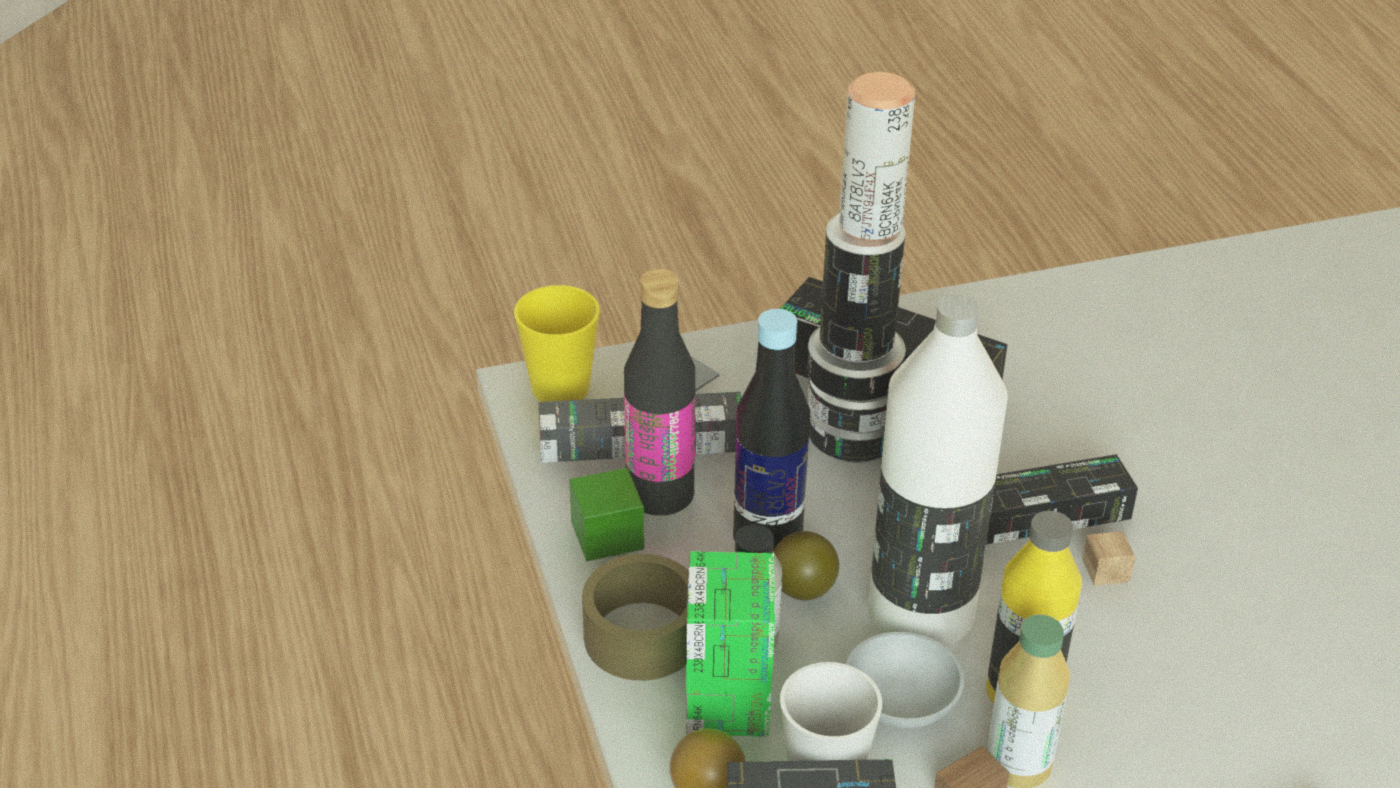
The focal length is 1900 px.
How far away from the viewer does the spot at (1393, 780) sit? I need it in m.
1.43 m

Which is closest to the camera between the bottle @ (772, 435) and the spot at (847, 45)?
the bottle @ (772, 435)

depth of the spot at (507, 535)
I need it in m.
2.98 m

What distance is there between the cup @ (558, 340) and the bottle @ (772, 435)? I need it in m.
0.27 m

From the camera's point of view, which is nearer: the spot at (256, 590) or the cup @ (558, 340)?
the cup @ (558, 340)

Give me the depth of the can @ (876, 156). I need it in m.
1.52 m

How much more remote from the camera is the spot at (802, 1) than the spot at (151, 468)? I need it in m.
1.24 m

